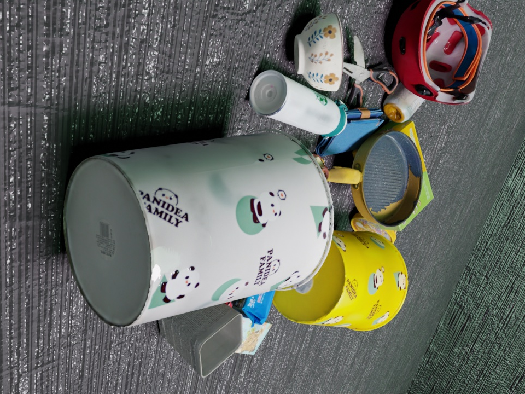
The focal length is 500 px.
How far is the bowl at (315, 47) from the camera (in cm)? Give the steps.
Opposite edges: (320, 14), (320, 90)
Real size parallel to the image plane ≈ 11.4 cm
Apparent size = 90 − 14 = 76 px
Depth = focal length × real size ÷ apparent size = 500 × 11.4 ÷ 76 = 75.0 cm
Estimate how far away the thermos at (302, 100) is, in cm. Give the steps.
Opposite edges: (250, 85), (346, 124)
Real size parallel to the image plane ≈ 16.7 cm
Apparent size = √((346 − 250)² + (124 − 85)²) = 104 px
Depth = focal length × real size ÷ apparent size = 500 × 16.7 ÷ 104 = 80.3 cm
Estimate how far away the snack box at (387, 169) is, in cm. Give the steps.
Opposite edges: (392, 123), (392, 230)
Real size parallel to the image plane ≈ 24.5 cm
Apparent size = 230 − 123 = 107 px
Depth = focal length × real size ÷ apparent size = 500 × 24.5 ÷ 107 = 114.5 cm
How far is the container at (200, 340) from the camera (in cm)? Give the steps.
Opposite edges: (158, 320), (208, 375)
Real size parallel to the image plane ≈ 11.9 cm
Apparent size = √((208 − 158)² + (375 − 320)²) = 74 px
Depth = focal length × real size ÷ apparent size = 500 × 11.9 ÷ 74 = 80.4 cm
